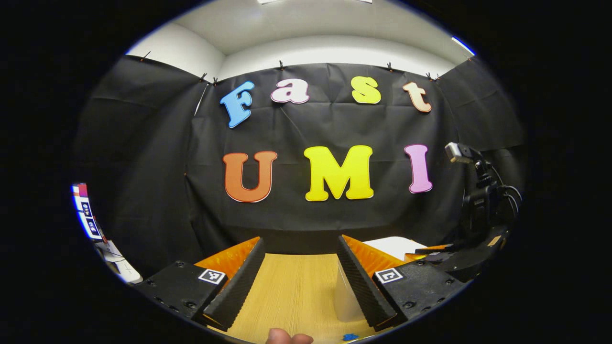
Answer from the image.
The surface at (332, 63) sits 75.0 cm from the camera.
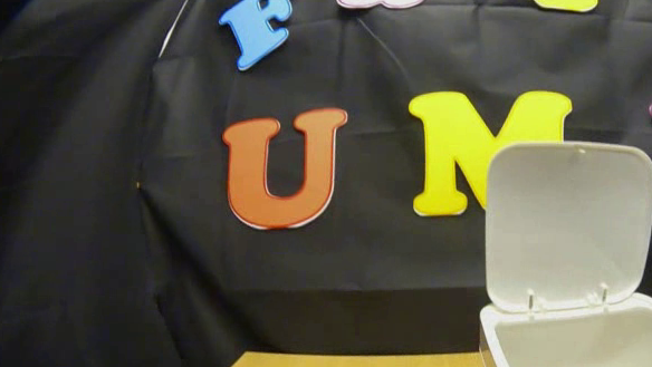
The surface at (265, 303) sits 80.5 cm from the camera.
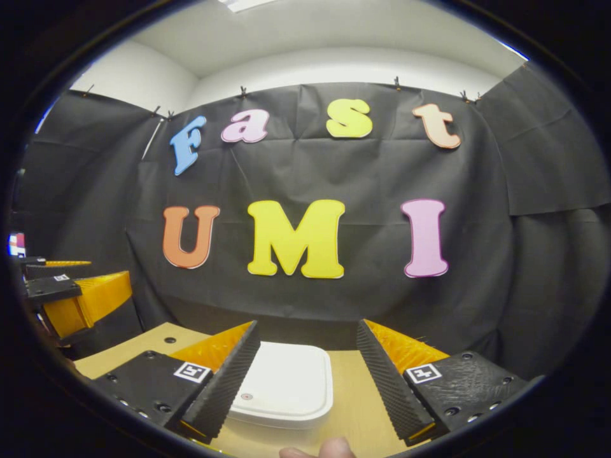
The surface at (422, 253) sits 59.8 cm from the camera.
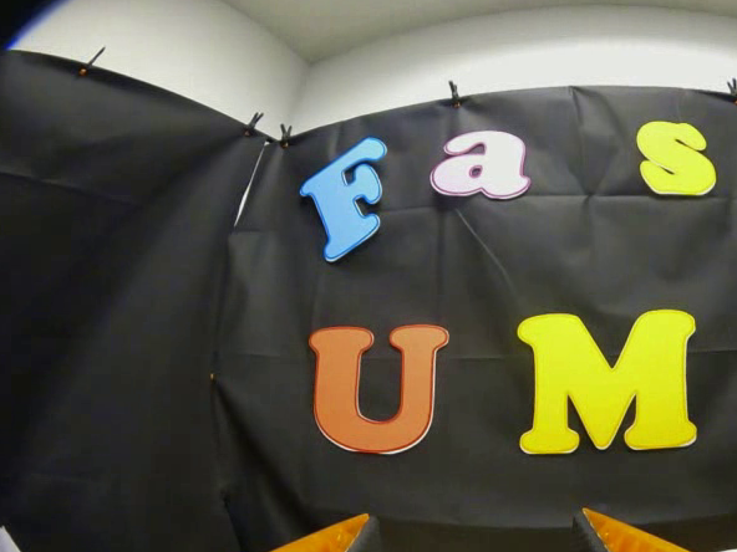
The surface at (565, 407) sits 58.5 cm from the camera.
